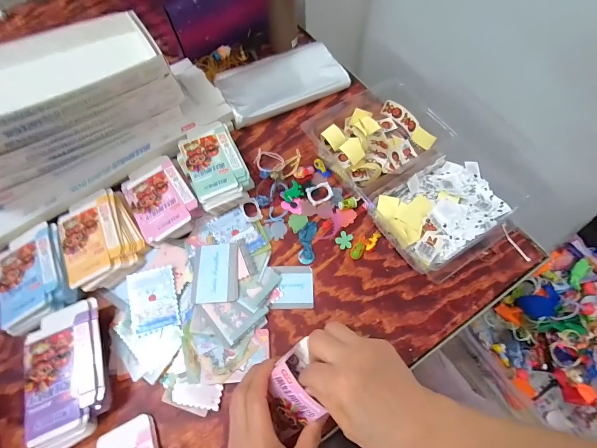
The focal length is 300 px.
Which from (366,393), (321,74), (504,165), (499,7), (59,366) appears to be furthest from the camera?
(504,165)

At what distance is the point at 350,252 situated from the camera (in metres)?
0.463

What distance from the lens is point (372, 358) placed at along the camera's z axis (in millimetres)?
265

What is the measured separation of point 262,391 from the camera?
30.4cm

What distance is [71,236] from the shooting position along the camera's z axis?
0.466m

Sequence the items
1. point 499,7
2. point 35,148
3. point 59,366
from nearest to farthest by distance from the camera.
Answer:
1. point 59,366
2. point 35,148
3. point 499,7

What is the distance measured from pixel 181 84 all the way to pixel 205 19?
15.1 centimetres

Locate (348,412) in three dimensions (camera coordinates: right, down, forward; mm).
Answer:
(40, 153, 244)

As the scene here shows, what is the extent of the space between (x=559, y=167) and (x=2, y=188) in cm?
111.2

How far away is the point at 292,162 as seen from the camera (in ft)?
1.743

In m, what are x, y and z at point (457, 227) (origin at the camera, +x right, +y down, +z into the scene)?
(0.236, 0.005, 0.449)

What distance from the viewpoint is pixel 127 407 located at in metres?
0.396

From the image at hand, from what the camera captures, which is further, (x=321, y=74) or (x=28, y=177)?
(x=321, y=74)

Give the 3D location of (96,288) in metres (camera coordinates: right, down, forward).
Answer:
(-0.294, 0.094, 0.439)

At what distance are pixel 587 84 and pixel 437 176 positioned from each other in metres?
0.385

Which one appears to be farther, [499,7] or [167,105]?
[499,7]

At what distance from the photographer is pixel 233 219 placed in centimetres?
49.7

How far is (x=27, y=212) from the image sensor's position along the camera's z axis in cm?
48.3

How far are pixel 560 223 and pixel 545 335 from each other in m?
0.309

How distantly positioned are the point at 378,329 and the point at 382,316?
0.71 inches

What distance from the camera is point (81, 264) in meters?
0.441

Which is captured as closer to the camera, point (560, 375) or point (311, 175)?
point (311, 175)

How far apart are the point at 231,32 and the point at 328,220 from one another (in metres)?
0.494
